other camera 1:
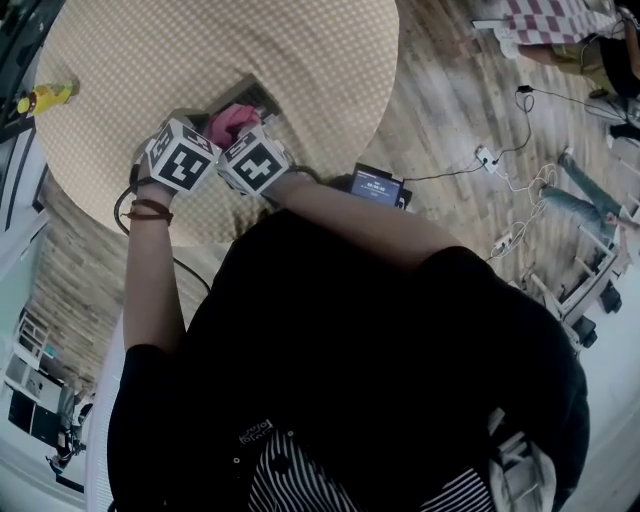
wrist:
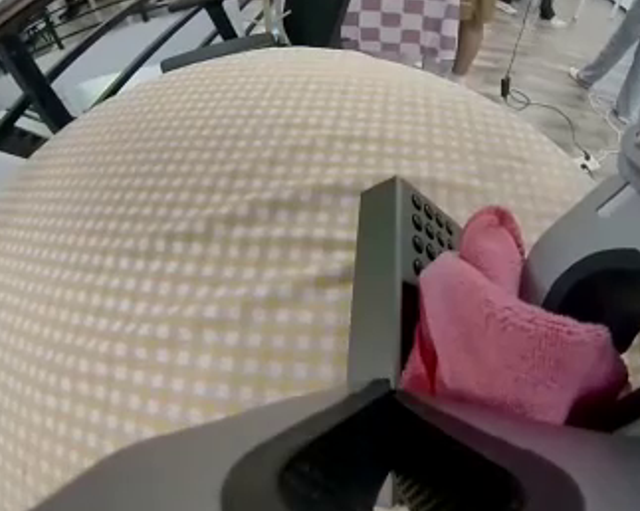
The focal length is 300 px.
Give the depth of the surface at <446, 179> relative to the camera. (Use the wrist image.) 31.7 cm
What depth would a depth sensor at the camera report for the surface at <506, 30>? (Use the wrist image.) 233.2 cm
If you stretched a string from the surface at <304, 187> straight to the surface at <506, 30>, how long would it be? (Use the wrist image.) 366.5 cm
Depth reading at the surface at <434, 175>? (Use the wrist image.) 32.2 cm
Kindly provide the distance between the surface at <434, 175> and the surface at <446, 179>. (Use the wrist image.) 1.5 cm
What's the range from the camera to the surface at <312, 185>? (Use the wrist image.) 33.4 cm
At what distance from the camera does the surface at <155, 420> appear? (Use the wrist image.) 24.6 cm
